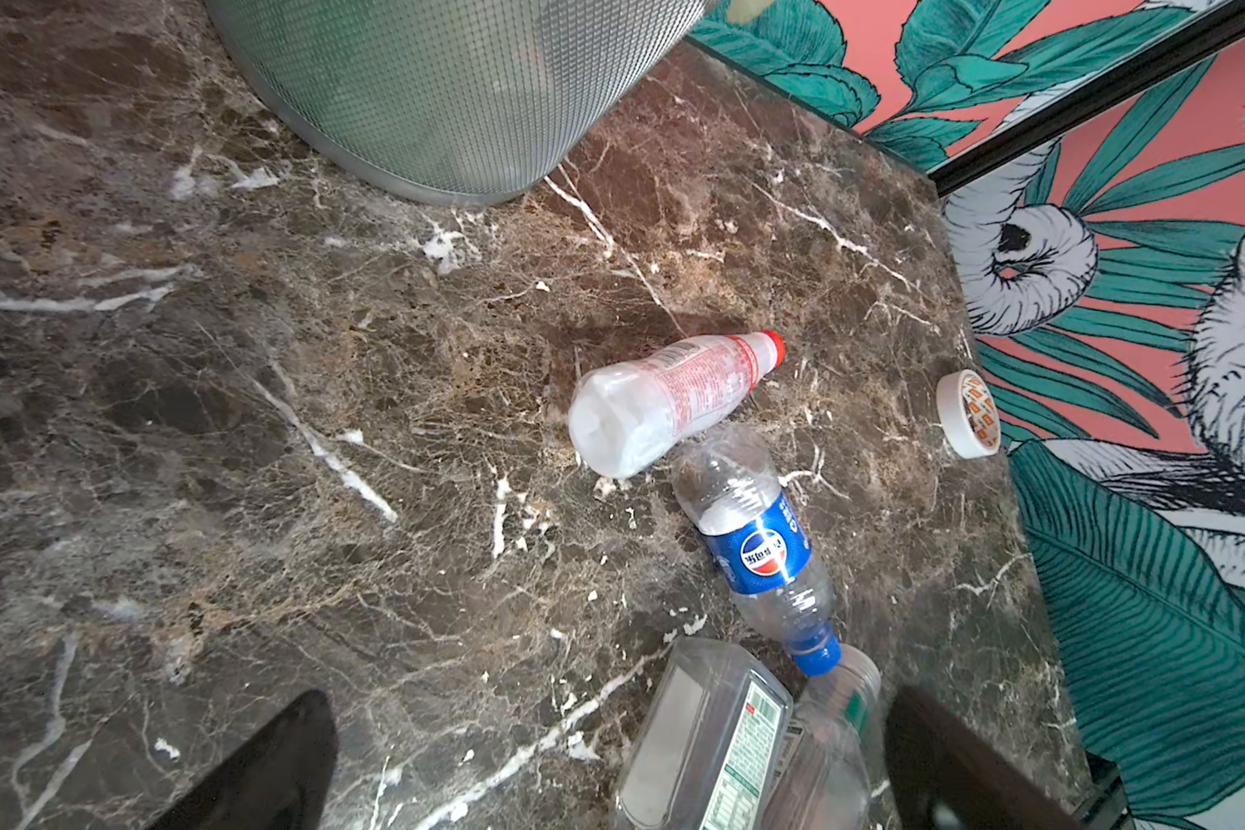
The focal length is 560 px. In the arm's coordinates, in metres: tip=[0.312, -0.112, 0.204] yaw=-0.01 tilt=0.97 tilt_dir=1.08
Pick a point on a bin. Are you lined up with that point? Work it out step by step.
Bin: pixel (446, 46)
Spot straight below the gripper: (350, 663)
Gap right in the picture ≈ -0.019 m (measured parallel to the ground, though from here the point appears right of the landing spot)
Gap up in the picture ≈ 0.212 m
Picture right, in the arm's axes = (cos(yaw), sin(yaw)) = (cos(-0.01), sin(-0.01)) = (1.000, -0.010)
Picture up, in the arm's axes = (-sin(yaw), cos(yaw)) = (0.010, 1.000)
Move = gap right × picture right + gap up × picture up = -0.019 × (1.000, -0.010) + 0.212 × (0.010, 1.000) = (-0.017, 0.212) m
Target = tip + move = (0.312, -0.112) + (-0.017, 0.212) = (0.295, 0.100) m
Distance to move = √((-0.017)² + 0.212²) = 0.213 m
Lined up (within 0.02 m)? 0.213 ≥ 0.02, so no
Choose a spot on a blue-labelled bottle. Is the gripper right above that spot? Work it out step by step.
Blue-labelled bottle: pixel (767, 547)
Spot straight below the gripper: (350, 663)
Gap right in the picture ≈ 0.211 m
Gap up in the picture ≈ 0.054 m
Picture right, in the arm's axes = (cos(yaw), sin(yaw)) = (cos(-0.01), sin(-0.01)) = (1.000, -0.010)
Picture up, in the arm's axes = (-sin(yaw), cos(yaw)) = (0.010, 1.000)
Move = gap right × picture right + gap up × picture up = 0.211 × (1.000, -0.010) + 0.054 × (0.010, 1.000) = (0.212, 0.052) m
Target = tip + move = (0.312, -0.112) + (0.212, 0.052) = (0.524, -0.060) m
Distance to move = √(0.212² + 0.052²) = 0.218 m
Lined up (within 0.02 m)? 0.218 ≥ 0.02, so no
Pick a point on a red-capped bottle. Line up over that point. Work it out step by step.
Red-capped bottle: pixel (670, 396)
Spot straight below the gripper: (350, 663)
Gap right in the picture ≈ 0.130 m
Gap up in the picture ≈ 0.122 m
Picture right, in the arm's axes = (cos(yaw), sin(yaw)) = (cos(-0.01), sin(-0.01)) = (1.000, -0.010)
Picture up, in the arm's axes = (-sin(yaw), cos(yaw)) = (0.010, 1.000)
Move = gap right × picture right + gap up × picture up = 0.130 × (1.000, -0.010) + 0.122 × (0.010, 1.000) = (0.131, 0.121) m
Target = tip + move = (0.312, -0.112) + (0.131, 0.121) = (0.443, 0.009) m
Distance to move = √(0.131² + 0.121²) = 0.178 m
Already lined up (within 0.02 m)? 0.178 ≥ 0.02, so no
